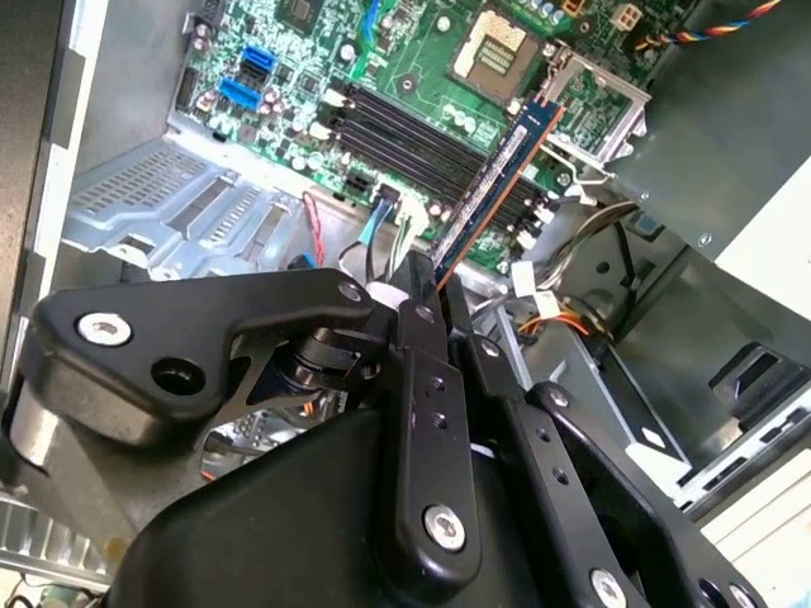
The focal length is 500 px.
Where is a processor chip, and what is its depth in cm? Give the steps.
Pixel: (494, 60)
Edges: (466, 40), (526, 73)
Size in pixels = √((526 - 466)² + (73 - 40)²) = 68 px
Real size ≈ 4.0 cm
Distance from the camera = focal length × real size / size in pixels = 500 × 4.0 / 68 = 29.4 cm
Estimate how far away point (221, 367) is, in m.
0.07
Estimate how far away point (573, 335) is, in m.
0.34
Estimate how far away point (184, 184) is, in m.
0.28
